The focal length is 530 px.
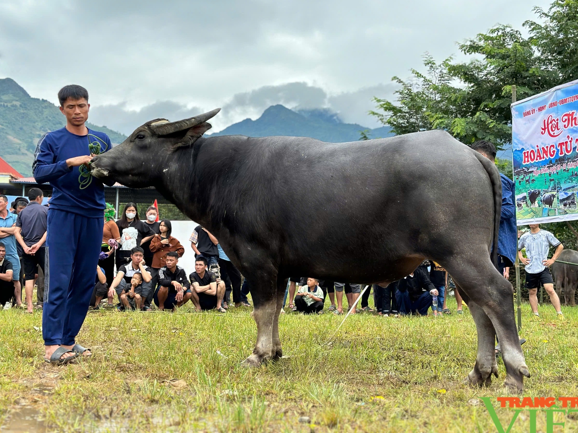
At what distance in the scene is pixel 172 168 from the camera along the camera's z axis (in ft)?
17.4

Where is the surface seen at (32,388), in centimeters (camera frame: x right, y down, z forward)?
(-188, 126, 389)

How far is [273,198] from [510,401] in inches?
97.3

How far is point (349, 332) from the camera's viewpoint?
7.36 m

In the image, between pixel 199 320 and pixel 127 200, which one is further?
pixel 127 200

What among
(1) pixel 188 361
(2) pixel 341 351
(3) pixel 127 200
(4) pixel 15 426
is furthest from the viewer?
(3) pixel 127 200

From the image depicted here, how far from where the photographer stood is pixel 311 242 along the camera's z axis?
4.64 m

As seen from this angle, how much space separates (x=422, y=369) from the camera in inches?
197

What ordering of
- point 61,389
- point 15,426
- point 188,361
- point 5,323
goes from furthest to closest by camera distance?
point 5,323, point 188,361, point 61,389, point 15,426

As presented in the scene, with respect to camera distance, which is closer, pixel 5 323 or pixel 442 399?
pixel 442 399

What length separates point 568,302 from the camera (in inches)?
677

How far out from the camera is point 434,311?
11.8m

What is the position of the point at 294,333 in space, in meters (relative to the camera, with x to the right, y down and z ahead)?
(0.07, 1.57, 7.08)

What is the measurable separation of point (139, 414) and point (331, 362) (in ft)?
7.51

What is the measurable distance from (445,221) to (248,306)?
8.17 meters

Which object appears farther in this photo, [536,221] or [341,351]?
[536,221]

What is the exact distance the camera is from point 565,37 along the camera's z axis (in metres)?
18.7

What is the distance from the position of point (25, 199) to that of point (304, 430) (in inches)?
437

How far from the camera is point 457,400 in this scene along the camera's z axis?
3.76 m

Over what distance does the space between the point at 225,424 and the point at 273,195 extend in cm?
227

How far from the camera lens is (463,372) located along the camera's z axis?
4.91 meters

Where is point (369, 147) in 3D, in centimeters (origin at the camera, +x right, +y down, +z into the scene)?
(70, -60, 460)

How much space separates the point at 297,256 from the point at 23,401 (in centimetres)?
238
